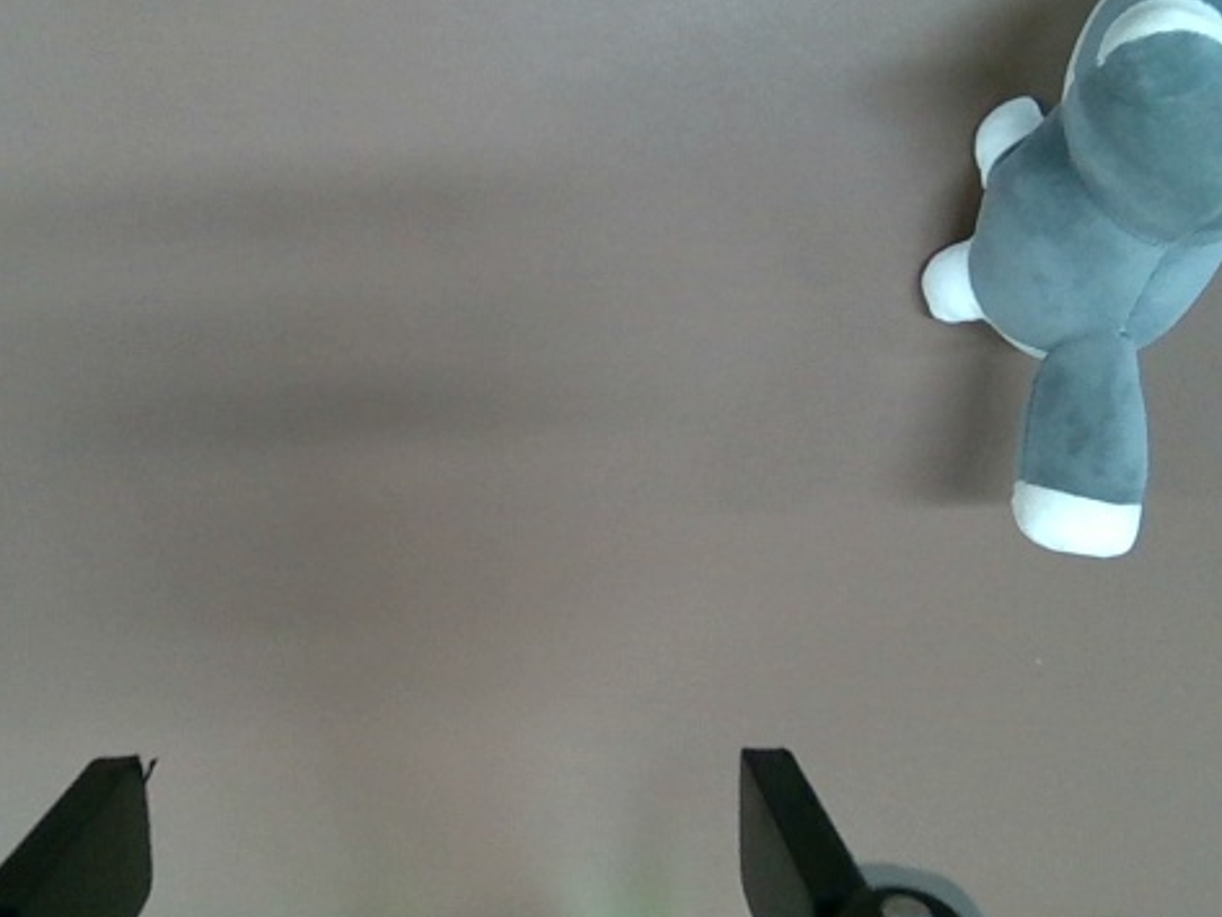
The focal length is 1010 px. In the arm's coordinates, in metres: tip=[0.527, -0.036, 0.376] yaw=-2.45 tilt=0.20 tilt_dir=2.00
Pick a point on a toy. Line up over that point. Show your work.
Toy: pixel (1187, 138)
Spot straight below the gripper: (520, 291)
Gap right in the picture ≈ 0.245 m
Gap up in the picture ≈ 0.086 m
Picture right, in the arm's axes = (cos(yaw), sin(yaw)) = (cos(-2.45), sin(-2.45)) = (-0.770, -0.638)
Picture up, in the arm's axes = (-sin(yaw), cos(yaw)) = (0.638, -0.770)
Move = gap right × picture right + gap up × picture up = 0.245 × (-0.770, -0.638) + 0.086 × (0.638, -0.770) = (-0.134, -0.223) m
New position = tip + move = (0.527, -0.036) + (-0.134, -0.223) = (0.393, -0.259) m
Length of the move = √((-0.134)² + (-0.223)²) = 0.260 m
Lined up already (within 0.02 m)? 0.260 ≥ 0.02, so no
